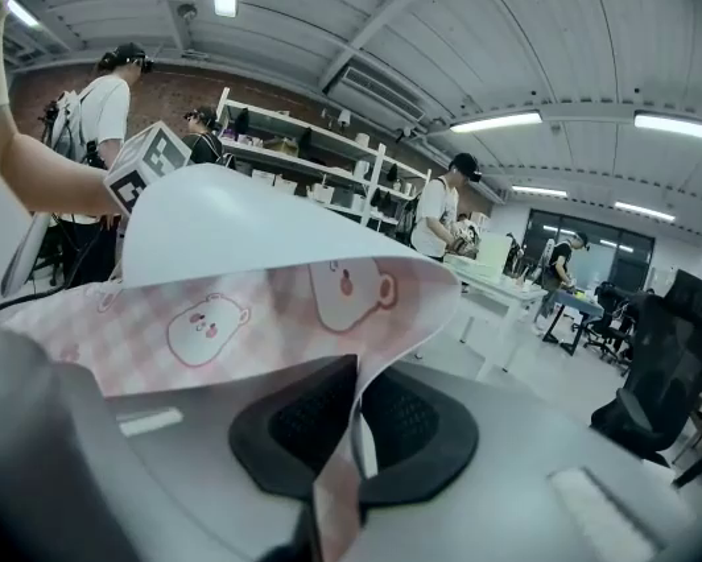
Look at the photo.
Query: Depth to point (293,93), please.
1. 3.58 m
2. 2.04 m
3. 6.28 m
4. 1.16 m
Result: 2.
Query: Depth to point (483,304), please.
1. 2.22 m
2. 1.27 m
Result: 2.
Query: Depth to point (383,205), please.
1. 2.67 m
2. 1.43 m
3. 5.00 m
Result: 1.
